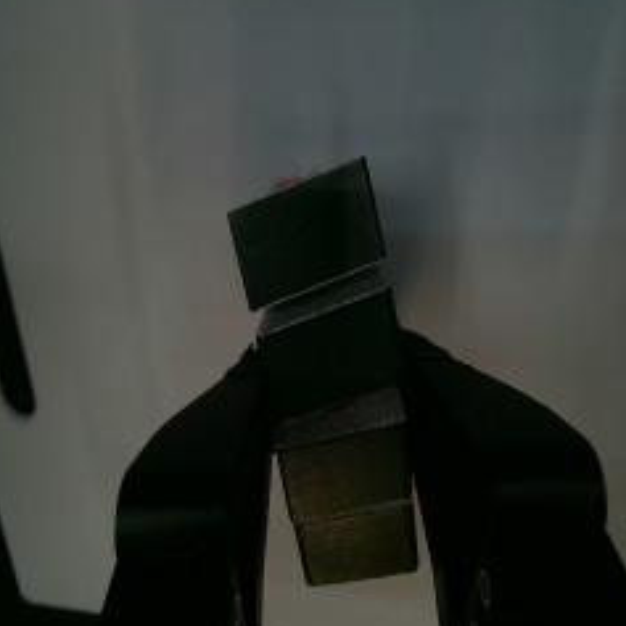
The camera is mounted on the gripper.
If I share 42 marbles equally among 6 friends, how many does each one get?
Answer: Each friend gets 7 marbles.
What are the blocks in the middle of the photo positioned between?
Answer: Two black gripper fingers
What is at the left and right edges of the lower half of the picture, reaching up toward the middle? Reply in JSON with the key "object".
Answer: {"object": "black gripper fingers"}
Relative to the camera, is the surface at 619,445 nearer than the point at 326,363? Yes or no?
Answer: No
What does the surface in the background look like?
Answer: It is a smooth, plain, greyish surface in dim light.
